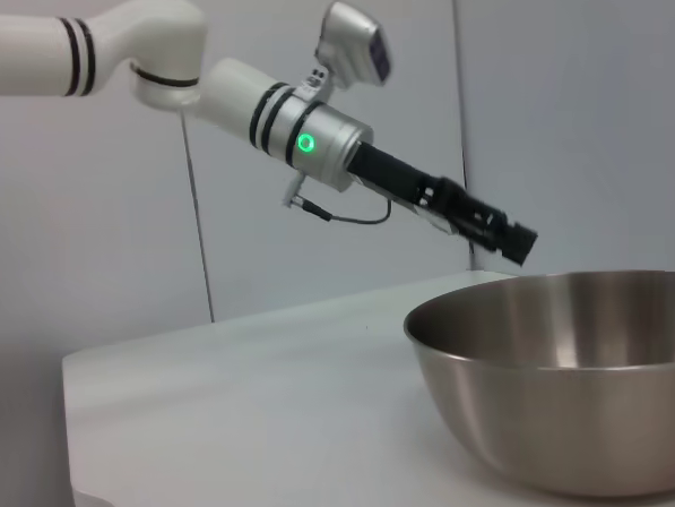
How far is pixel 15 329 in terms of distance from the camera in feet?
2.52

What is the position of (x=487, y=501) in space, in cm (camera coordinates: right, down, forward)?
(8.2, 13.5, 37.4)

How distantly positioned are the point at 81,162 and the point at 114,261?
11.8cm

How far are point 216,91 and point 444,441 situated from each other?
31.2 cm

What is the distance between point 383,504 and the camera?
1.258ft

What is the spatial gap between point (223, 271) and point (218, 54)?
0.26 metres

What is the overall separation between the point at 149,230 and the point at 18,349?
7.58 inches

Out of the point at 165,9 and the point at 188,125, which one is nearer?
the point at 165,9

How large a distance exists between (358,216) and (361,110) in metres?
0.14

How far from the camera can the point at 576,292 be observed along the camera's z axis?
488 mm

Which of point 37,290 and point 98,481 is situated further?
point 37,290

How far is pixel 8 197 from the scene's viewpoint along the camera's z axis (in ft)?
2.48

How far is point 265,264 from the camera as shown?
2.884 feet

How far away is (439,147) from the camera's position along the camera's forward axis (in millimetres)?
966

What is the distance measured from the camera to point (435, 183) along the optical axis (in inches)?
19.84

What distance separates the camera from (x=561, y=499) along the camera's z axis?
1.208 ft

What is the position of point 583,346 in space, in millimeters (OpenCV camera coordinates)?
(173, 65, 480)

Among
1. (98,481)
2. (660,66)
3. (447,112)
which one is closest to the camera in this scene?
(98,481)

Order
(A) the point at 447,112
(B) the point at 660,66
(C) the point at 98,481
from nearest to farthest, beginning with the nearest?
(C) the point at 98,481 → (B) the point at 660,66 → (A) the point at 447,112

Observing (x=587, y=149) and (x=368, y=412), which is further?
(x=587, y=149)

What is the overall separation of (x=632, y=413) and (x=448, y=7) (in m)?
0.75

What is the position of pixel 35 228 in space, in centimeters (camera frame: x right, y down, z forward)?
(-33.3, -2.8, 76.8)

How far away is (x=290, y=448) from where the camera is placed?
46.4cm
